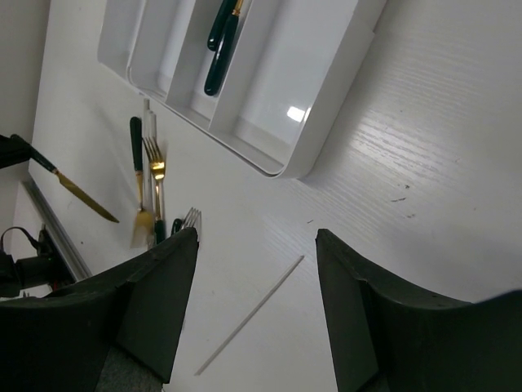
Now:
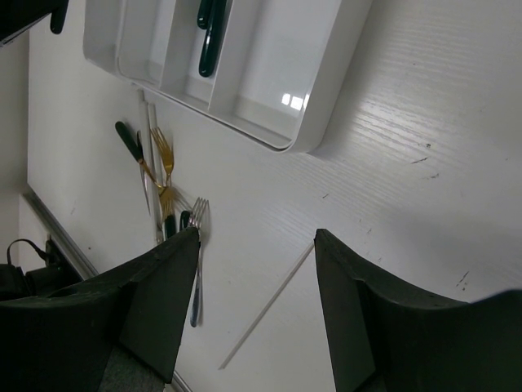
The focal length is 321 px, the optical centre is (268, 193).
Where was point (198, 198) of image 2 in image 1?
[191, 208]
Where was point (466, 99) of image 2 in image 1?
[444, 149]
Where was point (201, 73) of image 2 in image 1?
[206, 92]
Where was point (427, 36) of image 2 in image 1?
[415, 87]
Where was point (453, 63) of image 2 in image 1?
[435, 115]
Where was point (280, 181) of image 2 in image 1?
[269, 202]
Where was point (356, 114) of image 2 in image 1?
[345, 149]
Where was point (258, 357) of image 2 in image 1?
[233, 367]
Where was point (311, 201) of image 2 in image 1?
[297, 224]
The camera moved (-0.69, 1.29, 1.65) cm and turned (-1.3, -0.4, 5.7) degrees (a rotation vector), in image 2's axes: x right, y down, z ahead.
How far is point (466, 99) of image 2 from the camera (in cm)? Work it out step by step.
Match in image 1: (444, 149)
Lens distortion: small
With the camera's turn undone = (444, 149) rotated by (1.3, 0.4, -5.7) degrees = (442, 124)
Shift in y = 124 - 99 = 25 px
Pixels from centre = 124 - 193 = -69 px
Depth = (focal length * move down - pixels from centre * move ahead) / shift = (321 * 1.29 - (-69) * 1.65) / 25 = (414.09 - (-113.85)) / 25 = 527.94 / 25 = 21.1 cm
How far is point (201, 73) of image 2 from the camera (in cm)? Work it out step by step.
Match in image 1: (206, 92)
Lens distortion: small
With the camera's turn undone = (206, 92) rotated by (1.3, 0.4, -5.7) degrees = (198, 91)
Shift in y = 91 - 73 = 18 px
Pixels from centre = 91 - 193 = -102 px
Depth = (focal length * move down - pixels from centre * move ahead) / shift = (321 * 1.29 - (-102) * 1.65) / 18 = (414.09 - (-168.3)) / 18 = 582.39 / 18 = 32.4 cm
